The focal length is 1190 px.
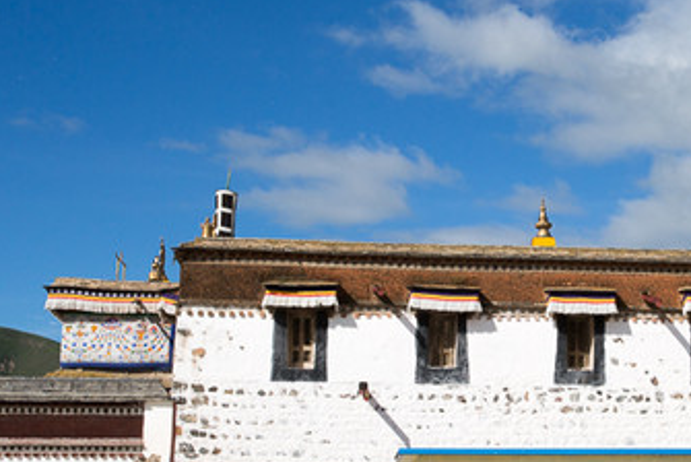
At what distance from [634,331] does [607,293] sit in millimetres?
1183

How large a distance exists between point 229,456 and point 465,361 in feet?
18.3

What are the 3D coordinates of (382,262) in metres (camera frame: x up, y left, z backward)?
(-0.74, -0.88, -27.67)

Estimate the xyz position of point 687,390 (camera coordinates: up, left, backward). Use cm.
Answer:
(-374, -798, -2716)

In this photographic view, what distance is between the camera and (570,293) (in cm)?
2717

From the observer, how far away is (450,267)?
1088 inches

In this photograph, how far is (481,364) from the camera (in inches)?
1068

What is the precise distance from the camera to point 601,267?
90.6 ft

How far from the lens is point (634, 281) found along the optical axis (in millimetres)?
27607

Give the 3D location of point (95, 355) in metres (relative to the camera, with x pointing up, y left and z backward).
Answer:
(-4.83, 9.55, -47.68)

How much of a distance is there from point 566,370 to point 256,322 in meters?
7.13

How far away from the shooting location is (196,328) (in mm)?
27023

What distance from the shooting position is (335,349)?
2708cm

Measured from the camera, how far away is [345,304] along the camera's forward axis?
2732 centimetres

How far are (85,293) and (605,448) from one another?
88.9ft

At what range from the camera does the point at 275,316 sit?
27.2 meters

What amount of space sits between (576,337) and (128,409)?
10135 millimetres

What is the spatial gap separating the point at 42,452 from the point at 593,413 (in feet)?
39.4
